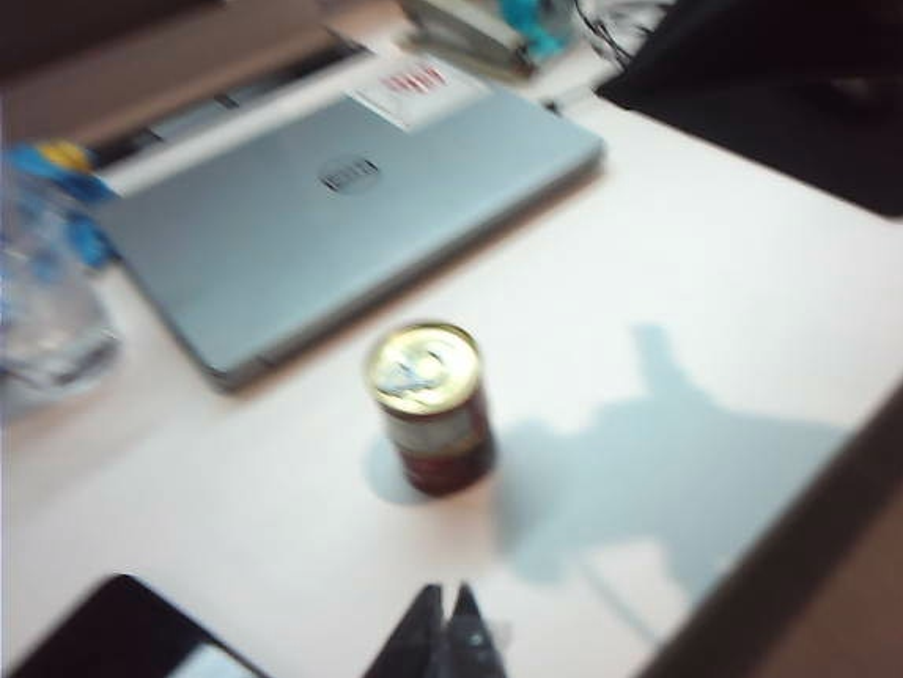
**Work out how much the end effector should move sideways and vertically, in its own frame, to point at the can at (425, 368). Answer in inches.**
left 1.4 inches, then down 3.9 inches

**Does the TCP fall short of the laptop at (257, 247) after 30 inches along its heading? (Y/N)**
N

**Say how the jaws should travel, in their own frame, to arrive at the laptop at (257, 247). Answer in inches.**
left 6.7 inches, then down 4.2 inches, then forward 15.0 inches

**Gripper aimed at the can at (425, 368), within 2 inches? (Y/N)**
N

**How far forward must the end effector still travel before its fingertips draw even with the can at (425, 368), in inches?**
8.5 inches

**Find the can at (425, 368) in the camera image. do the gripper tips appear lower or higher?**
lower

